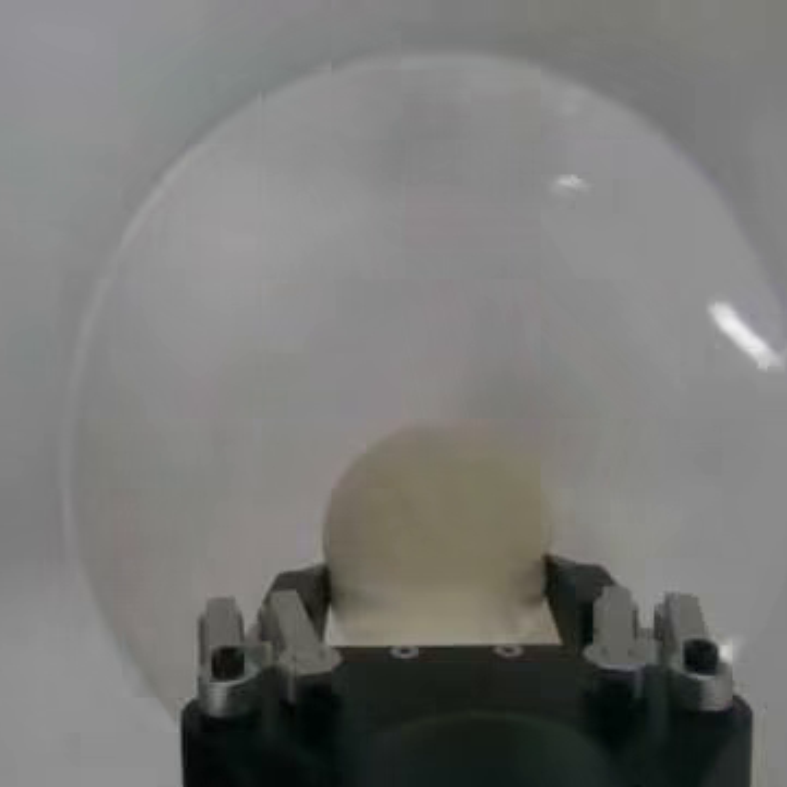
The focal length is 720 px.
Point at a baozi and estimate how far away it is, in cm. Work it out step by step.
Position in the image: (434, 502)
Opposite edges: (323, 540), (549, 532)
Size in pixels = sqrt((549 - 323)^2 + (540 - 532)^2) = 226 px
Physical size ≈ 7.1 cm
Distance = focal length * physical size / size in pixels = 720 * 7.1 / 226 = 22.6 cm
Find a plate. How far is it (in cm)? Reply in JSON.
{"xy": [424, 221], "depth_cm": 29.9}
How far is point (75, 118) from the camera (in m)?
0.275
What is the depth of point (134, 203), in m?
0.281
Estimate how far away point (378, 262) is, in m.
0.298
